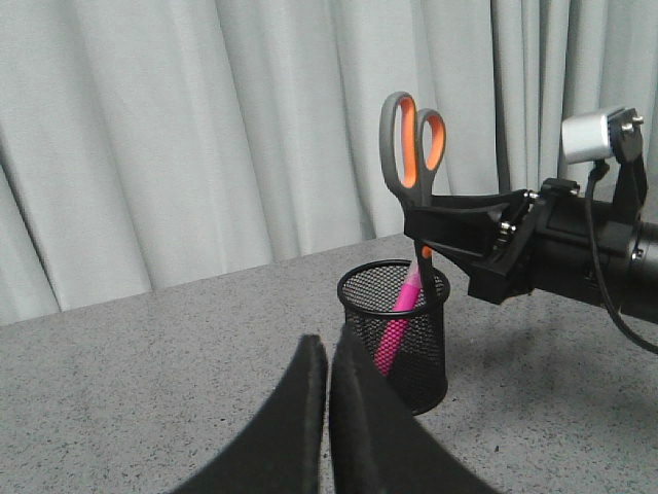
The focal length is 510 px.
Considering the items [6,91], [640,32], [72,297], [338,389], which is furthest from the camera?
[640,32]

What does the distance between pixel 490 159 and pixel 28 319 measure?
2.183 ft

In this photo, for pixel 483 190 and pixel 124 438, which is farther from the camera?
pixel 483 190

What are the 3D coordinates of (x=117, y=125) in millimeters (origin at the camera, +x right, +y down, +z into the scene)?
(-248, -118, 596)

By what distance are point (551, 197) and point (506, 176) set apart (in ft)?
1.72

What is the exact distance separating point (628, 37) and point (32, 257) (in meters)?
0.88

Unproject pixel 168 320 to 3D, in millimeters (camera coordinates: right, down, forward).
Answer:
(-183, 106, 575)

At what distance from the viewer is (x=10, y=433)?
1.404 ft

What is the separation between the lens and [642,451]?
0.35 metres

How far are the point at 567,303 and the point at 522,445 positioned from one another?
8.40 inches

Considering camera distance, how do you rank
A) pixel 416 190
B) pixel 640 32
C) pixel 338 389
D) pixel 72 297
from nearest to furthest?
pixel 338 389 → pixel 416 190 → pixel 72 297 → pixel 640 32

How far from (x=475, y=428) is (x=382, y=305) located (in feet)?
0.39

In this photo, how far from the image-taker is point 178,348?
1.713 feet

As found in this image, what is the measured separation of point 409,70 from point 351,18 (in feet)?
0.32

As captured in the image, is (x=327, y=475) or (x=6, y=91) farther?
(x=6, y=91)

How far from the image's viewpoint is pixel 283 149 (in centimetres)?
65.7

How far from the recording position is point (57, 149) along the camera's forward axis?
1.796 feet

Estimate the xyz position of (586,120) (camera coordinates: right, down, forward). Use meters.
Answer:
(0.137, -0.056, 0.272)

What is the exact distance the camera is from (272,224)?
27.22 inches

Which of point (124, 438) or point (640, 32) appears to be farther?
point (640, 32)

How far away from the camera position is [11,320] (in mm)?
601

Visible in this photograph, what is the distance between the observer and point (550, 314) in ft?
1.71

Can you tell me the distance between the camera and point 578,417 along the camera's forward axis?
0.39 metres
